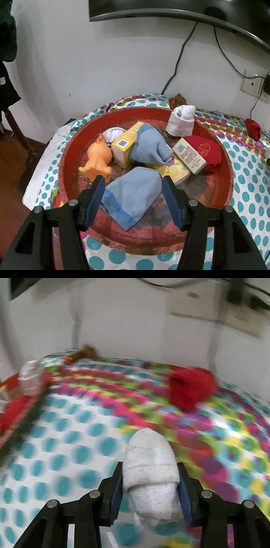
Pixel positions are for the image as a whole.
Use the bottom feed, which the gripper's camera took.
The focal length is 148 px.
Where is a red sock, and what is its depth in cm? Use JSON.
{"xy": [188, 389], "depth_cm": 18.2}
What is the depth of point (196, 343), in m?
0.242
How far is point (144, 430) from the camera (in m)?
0.122
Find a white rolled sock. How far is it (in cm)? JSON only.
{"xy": [150, 470], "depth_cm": 9.5}
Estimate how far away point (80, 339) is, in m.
0.342
